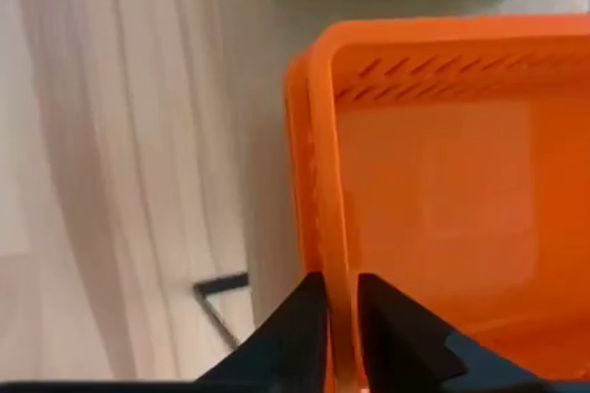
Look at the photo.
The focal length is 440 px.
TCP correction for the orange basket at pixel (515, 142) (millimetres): 77 right; 19 up
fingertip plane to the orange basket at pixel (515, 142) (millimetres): 88
